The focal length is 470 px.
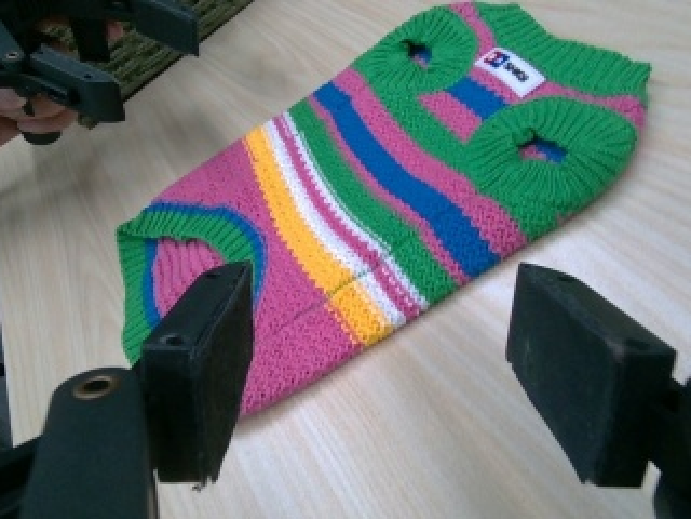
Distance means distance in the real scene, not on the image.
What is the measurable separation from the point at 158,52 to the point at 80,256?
18.7 centimetres

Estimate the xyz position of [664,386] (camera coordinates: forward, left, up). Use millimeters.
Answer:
(68, -46, -18)

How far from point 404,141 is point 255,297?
10.7 cm

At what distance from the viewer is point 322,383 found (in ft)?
0.634

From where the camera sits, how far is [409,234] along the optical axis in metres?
0.202

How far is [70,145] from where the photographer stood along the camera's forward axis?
390 mm

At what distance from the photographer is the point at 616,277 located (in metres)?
0.171

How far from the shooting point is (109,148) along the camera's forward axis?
0.362m

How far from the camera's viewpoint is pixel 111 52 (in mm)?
365

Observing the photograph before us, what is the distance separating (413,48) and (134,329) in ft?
0.720

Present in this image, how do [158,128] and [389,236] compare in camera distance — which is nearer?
[389,236]

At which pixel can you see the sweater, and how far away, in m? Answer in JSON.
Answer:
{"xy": [387, 182], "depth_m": 0.225}

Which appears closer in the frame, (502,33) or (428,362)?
(428,362)

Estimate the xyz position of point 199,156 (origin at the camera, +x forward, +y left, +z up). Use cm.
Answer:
(31.0, 9.7, 6.8)

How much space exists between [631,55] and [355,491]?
22.6 cm

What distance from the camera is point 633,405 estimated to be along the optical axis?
6.9 cm

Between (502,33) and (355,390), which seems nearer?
(355,390)

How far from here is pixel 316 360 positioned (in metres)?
0.191
